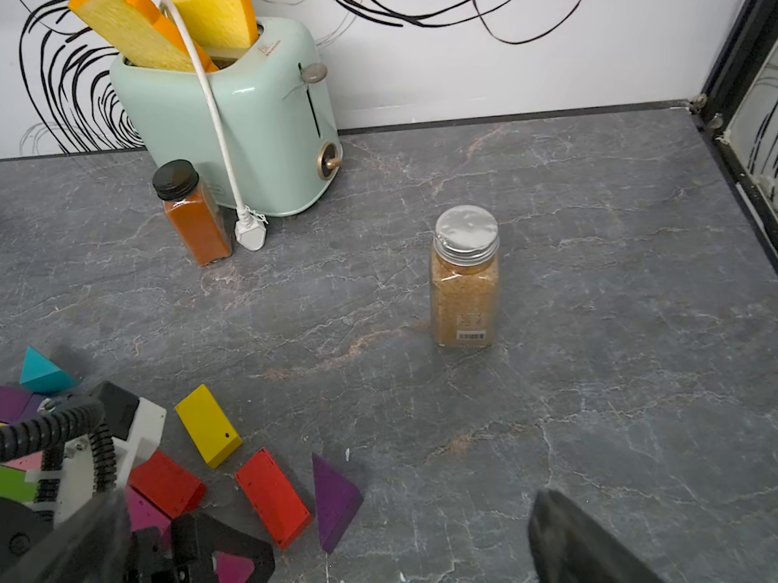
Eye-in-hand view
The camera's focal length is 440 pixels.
How far laterally do the gripper fingers have to travel to be aligned with the yellow brick located at <209, 427> in centimetres? left by 10.1 cm
